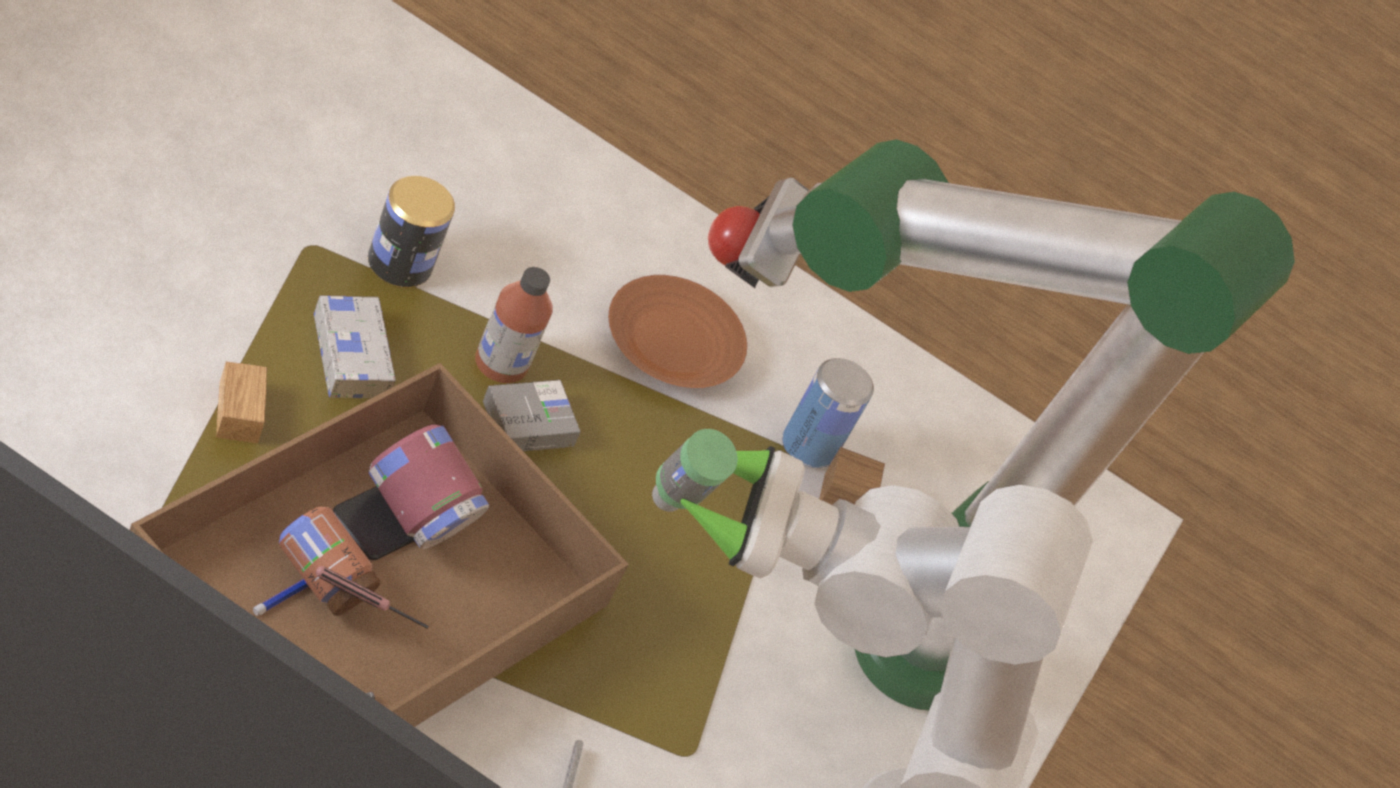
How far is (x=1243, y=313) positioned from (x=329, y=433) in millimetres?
942

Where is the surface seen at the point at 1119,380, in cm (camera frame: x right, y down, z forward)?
(38.3, -1.2, 244.4)

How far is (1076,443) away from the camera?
2.514 meters

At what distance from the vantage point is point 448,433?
111.56 inches

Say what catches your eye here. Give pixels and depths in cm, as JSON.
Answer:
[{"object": "jar", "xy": [328, 551], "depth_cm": 261.0}, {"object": "bottle", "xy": [515, 327], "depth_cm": 284.5}]

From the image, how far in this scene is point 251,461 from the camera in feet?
8.674

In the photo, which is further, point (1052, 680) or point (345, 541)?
point (1052, 680)

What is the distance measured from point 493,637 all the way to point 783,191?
0.534m

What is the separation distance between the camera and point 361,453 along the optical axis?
9.142 feet

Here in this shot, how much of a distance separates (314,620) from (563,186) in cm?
71.7

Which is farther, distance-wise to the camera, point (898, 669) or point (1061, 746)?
point (1061, 746)

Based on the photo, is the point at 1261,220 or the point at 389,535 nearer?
the point at 1261,220

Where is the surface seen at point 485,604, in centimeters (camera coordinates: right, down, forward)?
(-21.8, 21.4, 271.6)

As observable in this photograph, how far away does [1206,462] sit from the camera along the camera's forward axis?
4.289 meters

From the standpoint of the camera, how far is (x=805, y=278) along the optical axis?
3168 mm

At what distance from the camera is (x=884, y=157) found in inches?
98.35

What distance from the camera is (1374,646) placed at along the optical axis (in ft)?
13.618

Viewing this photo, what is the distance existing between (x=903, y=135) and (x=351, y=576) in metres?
2.155
